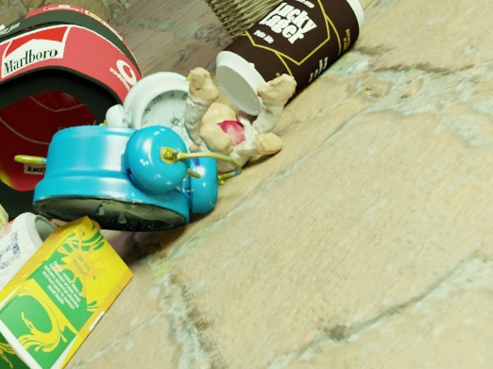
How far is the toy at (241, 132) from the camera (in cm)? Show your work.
Edges: (188, 89), (295, 89)
Real span ≈ 8.7 cm
Span in pixels = 295 - 188 = 107 px
Focal length ≈ 870 px
Depth = focal length · real span / span in pixels = 870 · 8.7 / 107 = 70.7 cm
